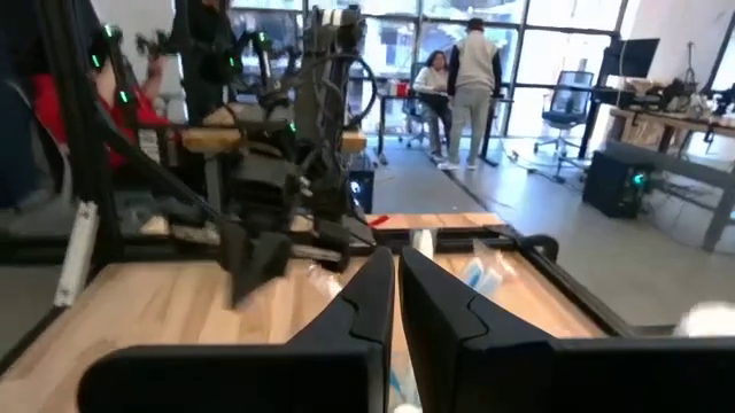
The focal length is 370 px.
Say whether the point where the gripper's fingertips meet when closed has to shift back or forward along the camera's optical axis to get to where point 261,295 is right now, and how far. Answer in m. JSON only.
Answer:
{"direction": "forward", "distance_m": 0.440}

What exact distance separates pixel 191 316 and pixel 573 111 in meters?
4.932

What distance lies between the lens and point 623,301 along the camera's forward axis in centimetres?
196.2

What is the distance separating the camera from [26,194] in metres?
2.700

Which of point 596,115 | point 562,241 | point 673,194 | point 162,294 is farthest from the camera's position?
point 596,115

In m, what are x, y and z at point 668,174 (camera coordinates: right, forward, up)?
(2.390, 2.909, 0.223)

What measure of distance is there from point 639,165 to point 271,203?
334.7cm

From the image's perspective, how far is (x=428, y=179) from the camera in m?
3.683

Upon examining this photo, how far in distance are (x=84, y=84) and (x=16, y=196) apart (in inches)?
117.44

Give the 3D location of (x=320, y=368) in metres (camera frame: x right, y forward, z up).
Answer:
(-0.004, 0.034, -0.015)

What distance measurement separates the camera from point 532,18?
4.550 m

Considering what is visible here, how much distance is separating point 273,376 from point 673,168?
3598 millimetres

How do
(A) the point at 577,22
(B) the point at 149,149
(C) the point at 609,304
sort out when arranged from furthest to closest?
(A) the point at 577,22, (C) the point at 609,304, (B) the point at 149,149

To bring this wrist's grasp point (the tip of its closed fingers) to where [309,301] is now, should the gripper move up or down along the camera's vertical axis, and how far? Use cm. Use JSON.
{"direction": "down", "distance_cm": 12.4}

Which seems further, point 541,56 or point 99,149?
point 541,56

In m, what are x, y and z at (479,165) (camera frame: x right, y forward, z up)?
(1.296, 4.243, 0.427)

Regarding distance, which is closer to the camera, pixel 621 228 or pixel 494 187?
pixel 621 228

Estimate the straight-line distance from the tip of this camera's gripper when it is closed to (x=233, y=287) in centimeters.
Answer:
25.7

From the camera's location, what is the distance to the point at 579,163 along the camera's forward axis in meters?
3.959

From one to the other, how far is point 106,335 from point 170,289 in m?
0.105

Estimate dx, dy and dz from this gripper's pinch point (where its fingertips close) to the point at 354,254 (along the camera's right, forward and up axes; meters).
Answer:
(-0.030, 0.558, -0.072)

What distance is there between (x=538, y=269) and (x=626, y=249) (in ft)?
7.762

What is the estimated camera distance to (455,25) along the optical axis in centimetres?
450.2

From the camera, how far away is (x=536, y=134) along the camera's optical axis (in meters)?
4.957

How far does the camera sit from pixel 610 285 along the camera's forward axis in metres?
2.095

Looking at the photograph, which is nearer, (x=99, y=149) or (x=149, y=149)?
(x=99, y=149)

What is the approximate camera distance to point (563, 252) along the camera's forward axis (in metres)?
2.428
